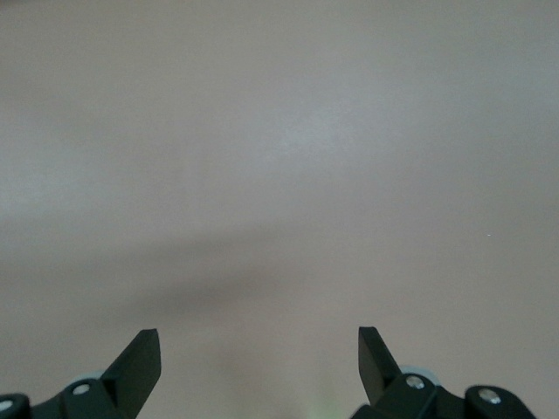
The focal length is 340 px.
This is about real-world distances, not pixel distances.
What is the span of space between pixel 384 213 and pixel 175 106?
445 mm

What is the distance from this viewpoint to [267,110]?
632 mm

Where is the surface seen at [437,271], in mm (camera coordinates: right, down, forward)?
(309, 120, 669)

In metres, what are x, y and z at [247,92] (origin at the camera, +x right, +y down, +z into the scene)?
(-0.063, -0.221, 0.628)

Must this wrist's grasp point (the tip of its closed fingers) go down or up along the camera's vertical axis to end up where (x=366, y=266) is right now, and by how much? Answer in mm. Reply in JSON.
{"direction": "down", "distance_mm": 50}

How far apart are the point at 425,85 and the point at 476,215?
27.0cm

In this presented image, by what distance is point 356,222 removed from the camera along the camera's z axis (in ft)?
2.154

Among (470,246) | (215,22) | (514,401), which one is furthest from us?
(470,246)

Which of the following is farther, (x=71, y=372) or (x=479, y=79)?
(x=71, y=372)

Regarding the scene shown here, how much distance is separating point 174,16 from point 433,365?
84.9cm

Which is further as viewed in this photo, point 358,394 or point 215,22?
point 358,394

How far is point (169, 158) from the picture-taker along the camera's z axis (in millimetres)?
639

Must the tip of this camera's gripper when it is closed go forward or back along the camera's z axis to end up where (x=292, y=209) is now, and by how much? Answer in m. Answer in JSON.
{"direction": "forward", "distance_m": 0.489}

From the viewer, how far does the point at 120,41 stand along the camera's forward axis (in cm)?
61.5

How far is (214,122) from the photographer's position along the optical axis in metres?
0.633

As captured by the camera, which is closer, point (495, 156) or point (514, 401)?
point (514, 401)

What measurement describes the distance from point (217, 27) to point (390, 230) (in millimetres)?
501

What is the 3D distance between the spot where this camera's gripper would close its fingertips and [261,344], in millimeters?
560

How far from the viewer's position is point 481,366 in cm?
69.3

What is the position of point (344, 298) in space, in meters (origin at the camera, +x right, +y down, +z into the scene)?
(0.125, 0.174, 0.673)

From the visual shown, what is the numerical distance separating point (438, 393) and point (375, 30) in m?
0.658

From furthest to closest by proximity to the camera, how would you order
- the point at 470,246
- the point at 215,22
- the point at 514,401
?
the point at 470,246 → the point at 215,22 → the point at 514,401

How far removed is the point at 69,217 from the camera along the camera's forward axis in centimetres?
64.8

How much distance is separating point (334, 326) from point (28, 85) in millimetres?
744

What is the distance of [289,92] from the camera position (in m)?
0.629

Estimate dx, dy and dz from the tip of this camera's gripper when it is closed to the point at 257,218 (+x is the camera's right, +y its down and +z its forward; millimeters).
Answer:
(-36, -45, 490)

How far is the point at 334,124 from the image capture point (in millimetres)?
636
